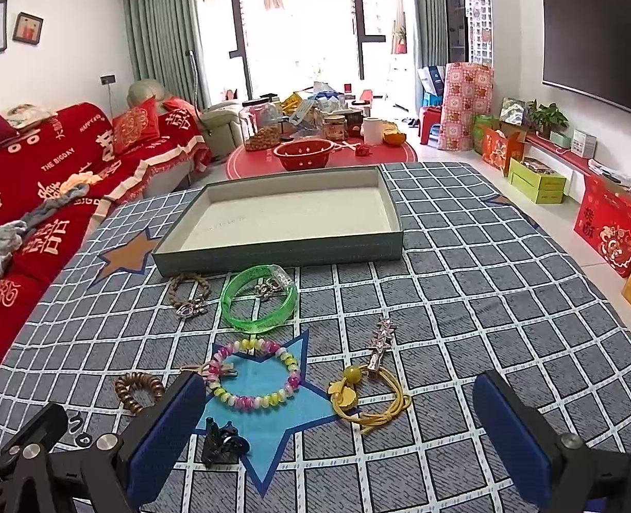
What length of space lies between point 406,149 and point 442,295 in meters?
0.906

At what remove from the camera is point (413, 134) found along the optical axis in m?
2.949

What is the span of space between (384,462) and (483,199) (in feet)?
1.365

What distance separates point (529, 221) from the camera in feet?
1.223

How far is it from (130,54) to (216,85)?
1.321 m

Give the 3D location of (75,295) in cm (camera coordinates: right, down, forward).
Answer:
(-35.4, 4.7, 36.6)

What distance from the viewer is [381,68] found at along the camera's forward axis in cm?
420.0

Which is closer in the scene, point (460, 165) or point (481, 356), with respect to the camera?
point (481, 356)

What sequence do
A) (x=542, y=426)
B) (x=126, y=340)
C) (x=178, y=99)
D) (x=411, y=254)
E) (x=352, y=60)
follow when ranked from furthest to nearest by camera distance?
(x=352, y=60), (x=178, y=99), (x=411, y=254), (x=126, y=340), (x=542, y=426)

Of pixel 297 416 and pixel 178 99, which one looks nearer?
pixel 297 416

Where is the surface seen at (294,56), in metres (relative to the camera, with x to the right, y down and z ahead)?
(-0.355, -3.005, 4.073)

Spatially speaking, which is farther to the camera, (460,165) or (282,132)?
(282,132)

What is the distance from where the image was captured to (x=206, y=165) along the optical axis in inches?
95.84

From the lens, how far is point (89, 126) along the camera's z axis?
1.715 m

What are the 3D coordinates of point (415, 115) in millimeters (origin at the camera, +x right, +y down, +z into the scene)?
(1114, -1649, 3272)

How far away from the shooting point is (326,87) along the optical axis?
56.45 inches

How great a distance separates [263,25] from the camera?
3.755 m

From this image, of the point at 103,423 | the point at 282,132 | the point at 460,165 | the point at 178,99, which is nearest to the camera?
the point at 103,423

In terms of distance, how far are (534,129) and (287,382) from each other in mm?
2607

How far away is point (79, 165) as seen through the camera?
1.511 m

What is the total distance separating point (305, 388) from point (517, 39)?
9.898 ft

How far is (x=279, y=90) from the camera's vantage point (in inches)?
171.92

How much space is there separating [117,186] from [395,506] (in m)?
1.572
